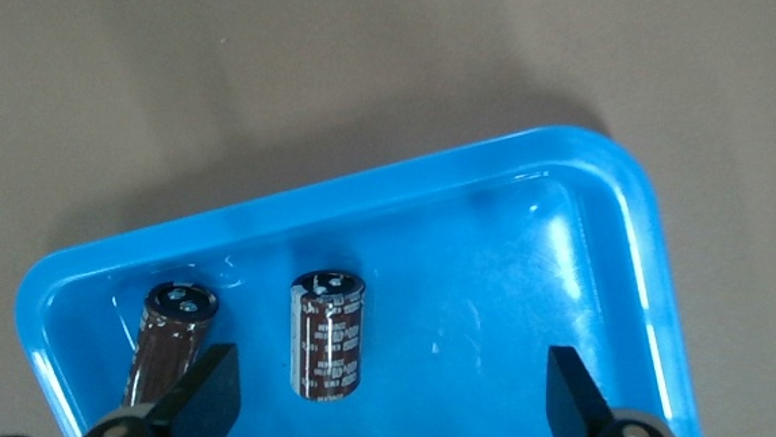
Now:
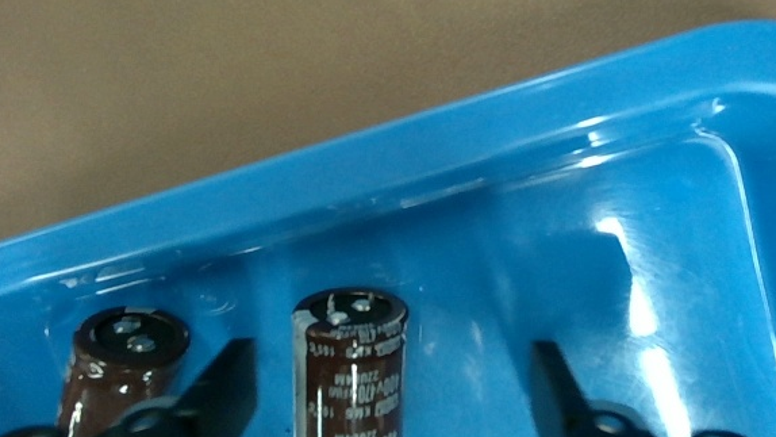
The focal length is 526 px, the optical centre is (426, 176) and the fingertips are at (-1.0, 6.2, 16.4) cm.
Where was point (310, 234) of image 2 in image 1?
[299, 237]
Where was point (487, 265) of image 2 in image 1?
[417, 256]
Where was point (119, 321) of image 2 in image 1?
[171, 291]
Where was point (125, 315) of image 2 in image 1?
[174, 288]
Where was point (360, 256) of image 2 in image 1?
[334, 248]
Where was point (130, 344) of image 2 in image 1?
[181, 306]
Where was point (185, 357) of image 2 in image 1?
[215, 316]
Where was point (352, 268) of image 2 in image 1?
[329, 256]
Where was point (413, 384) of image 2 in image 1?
[368, 329]
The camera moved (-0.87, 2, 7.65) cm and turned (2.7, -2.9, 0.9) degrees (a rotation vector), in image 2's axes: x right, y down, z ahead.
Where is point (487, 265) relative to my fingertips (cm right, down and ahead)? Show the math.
In image 1: (417, 256)
Lens distortion: small
Corrected for the turn = (417, 256) rotated by (-2.7, 2.9, -0.9) degrees = (445, 282)
Parallax in x = 445 − 487 = -42 px
Pixels from centre = 445 − 426 = 19 px
Depth = (focal length × move right − pixels from centre × move ahead) / parallax = (526 × (-0.87) − 19 × 7.65) / (-42) = (-457.62 − 145.35) / (-42) = -602.97 / (-42) = 14.4 cm
Right of the camera = (x − centre x) × depth / focal length = (487 − 426) × 14.4 / 526 = 1.7 cm
Down from the camera = (y − centre y) × depth / focal length = (265 − 176) × 14.4 / 526 = 2.4 cm
From the fingertips = (right, down, depth) − fingertips = (1.7, 2.4, 14.4) − (-1.0, 6.2, 16.4) = (2.7, -3.8, -2.0) cm
Between the fingers? no
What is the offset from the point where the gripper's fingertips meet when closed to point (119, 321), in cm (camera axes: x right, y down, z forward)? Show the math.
In image 1: (171, 291)
Lens distortion: small
Corrected for the turn = (171, 291) rotated by (-2.7, 2.9, -0.9) degrees = (202, 318)
Parallax in x = 202 − 119 = 83 px
Pixels from centre = 202 − 426 = -224 px
Depth = (focal length × move right − pixels from centre × move ahead) / parallax = (526 × (-0.87) − (-224) × 7.65) / 83 = (-457.62 − (-1713.6)) / 83 = 1255.98 / 83 = 15.1 cm
Right of the camera = (x − centre x) × depth / focal length = (119 − 426) × 15.1 / 526 = -8.8 cm
Down from the camera = (y − centre y) × depth / focal length = (321 − 176) × 15.1 / 526 = 4.2 cm
From the fingertips = (right, down, depth) − fingertips = (-8.8, 4.2, 15.1) − (-1.0, 6.2, 16.4) = (-7.8, -2.0, -1.3) cm
Between the fingers? no
